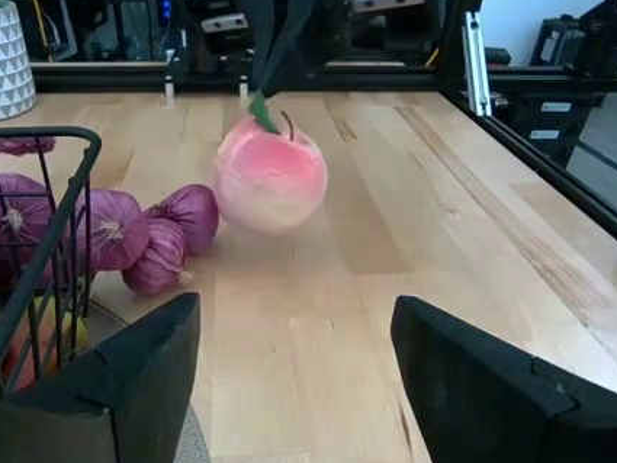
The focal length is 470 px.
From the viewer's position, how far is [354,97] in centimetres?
70.7

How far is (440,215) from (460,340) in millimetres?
355

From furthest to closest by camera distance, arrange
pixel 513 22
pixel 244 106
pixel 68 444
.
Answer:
pixel 513 22 > pixel 244 106 > pixel 68 444

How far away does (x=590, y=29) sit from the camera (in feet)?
2.469

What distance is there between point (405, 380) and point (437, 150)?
0.484 meters

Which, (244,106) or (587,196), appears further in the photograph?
(244,106)

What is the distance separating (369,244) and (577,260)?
157 millimetres

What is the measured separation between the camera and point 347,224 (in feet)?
1.326

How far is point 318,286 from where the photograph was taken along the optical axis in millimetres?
331

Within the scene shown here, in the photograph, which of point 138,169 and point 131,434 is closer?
point 131,434

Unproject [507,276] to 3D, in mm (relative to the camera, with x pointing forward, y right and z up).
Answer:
(356, 142, -33)

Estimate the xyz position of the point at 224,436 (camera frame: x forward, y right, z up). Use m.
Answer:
(0.227, -0.042, -0.101)

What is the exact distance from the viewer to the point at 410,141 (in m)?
0.570

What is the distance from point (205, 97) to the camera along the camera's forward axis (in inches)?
26.46

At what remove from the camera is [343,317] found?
0.306 meters

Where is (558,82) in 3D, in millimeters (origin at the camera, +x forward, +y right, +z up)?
(752, 374, 226)

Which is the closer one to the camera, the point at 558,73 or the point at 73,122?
the point at 73,122

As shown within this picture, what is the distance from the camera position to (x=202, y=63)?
689 millimetres

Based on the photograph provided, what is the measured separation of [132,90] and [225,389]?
57.2 cm

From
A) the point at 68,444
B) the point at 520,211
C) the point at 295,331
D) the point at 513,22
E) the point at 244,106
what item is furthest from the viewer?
the point at 513,22

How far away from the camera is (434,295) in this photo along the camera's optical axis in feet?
1.087

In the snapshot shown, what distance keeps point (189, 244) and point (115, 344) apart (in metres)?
0.267

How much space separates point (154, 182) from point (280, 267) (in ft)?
0.587
